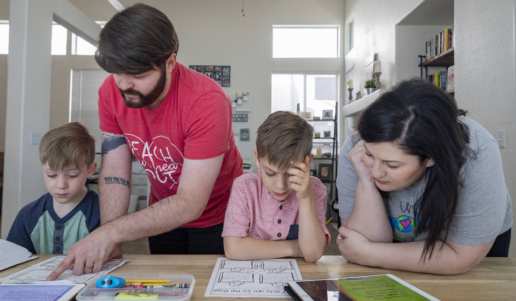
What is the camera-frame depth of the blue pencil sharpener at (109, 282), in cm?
65.3
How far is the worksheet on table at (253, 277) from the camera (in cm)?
77.9
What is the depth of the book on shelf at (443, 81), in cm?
329.9
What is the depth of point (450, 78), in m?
2.98
